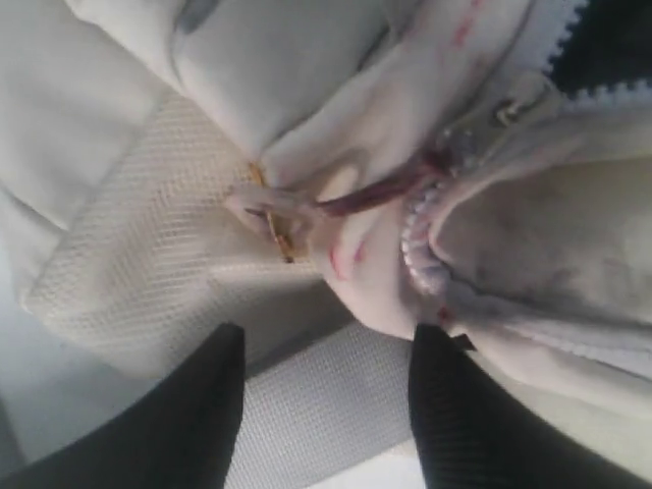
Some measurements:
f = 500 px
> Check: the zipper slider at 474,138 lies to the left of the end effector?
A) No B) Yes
A
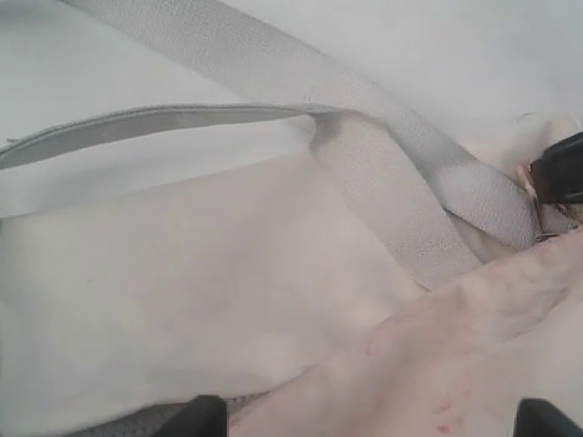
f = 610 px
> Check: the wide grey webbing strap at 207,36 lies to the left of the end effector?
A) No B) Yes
B
